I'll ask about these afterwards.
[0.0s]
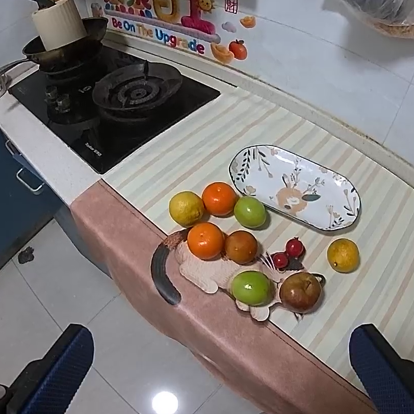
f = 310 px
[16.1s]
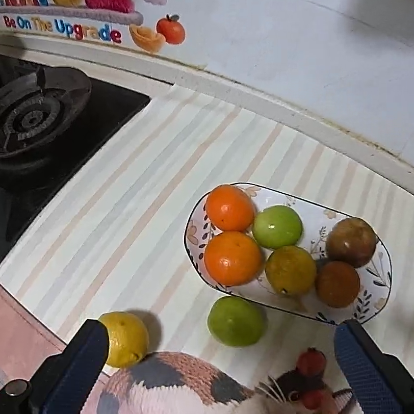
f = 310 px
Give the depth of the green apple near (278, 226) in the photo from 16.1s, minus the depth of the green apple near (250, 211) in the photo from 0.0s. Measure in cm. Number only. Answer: -18.7
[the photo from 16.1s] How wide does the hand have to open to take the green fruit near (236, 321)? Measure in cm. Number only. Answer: 6.4
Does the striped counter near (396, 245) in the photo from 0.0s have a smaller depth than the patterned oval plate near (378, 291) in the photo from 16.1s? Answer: Nope.
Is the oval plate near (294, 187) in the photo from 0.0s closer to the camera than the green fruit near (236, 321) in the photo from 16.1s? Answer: Nope.
